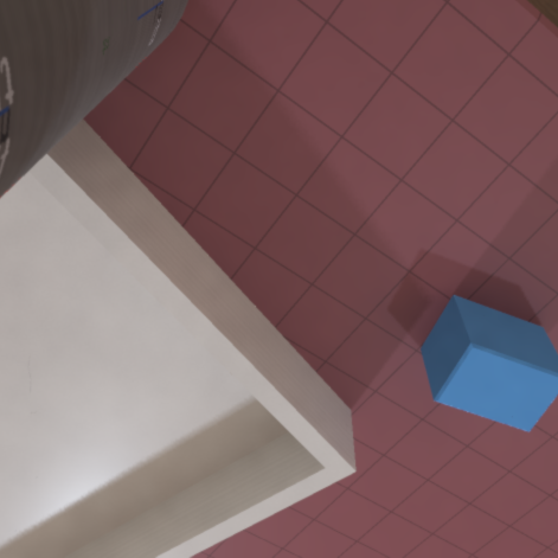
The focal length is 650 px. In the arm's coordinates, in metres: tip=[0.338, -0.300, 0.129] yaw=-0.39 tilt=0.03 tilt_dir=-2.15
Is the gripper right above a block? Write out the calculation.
Block: pixel (492, 364)
Going straight down, the gripper lands at: (302, 202)
Error right in the image ≈ 0.059 m
Error up in the image ≈ -0.039 m
Image right, in the arm's axes = (cos(yaw), sin(yaw)) = (cos(-0.39), sin(-0.39)) = (0.925, -0.380)
Image up, in the arm's axes = (-sin(yaw), cos(yaw)) = (0.380, 0.925)
Move = error right × image right + error up × image up = 0.059 × (0.925, -0.380) + (-0.039) × (0.380, 0.925) = (0.040, -0.058) m
Target = tip + move = (0.338, -0.300) + (0.040, -0.058) = (0.378, -0.358) m
Distance to move = √(0.040² + (-0.058)²) = 0.070 m
Lined up (within 0.02 m)? 0.070 ≥ 0.02, so no
